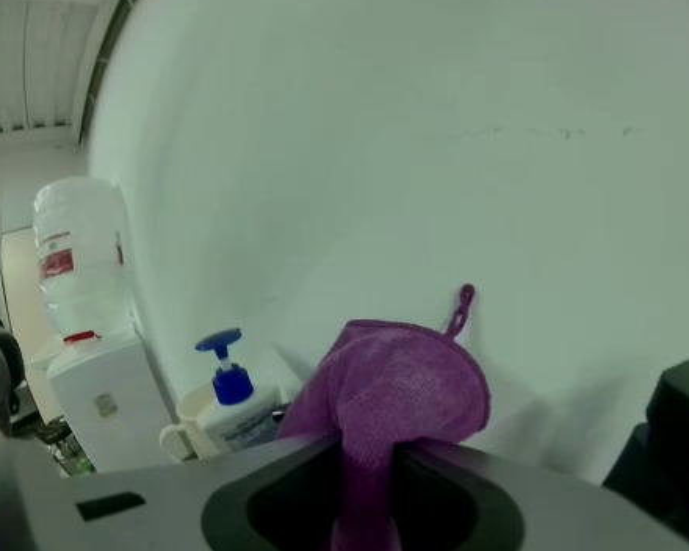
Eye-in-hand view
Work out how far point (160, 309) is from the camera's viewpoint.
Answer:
0.412 m
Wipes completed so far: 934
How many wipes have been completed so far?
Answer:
934 wipes
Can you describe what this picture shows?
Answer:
A gripper holds a purple cloth in front of a pale wall, with a blue-topped pump bottle, a mug and a water cooler off to the left.
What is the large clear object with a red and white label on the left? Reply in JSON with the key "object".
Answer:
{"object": "water cooler bottle"}
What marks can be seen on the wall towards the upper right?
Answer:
There are a few small, faint dark scuffs in a rough line on the wall.
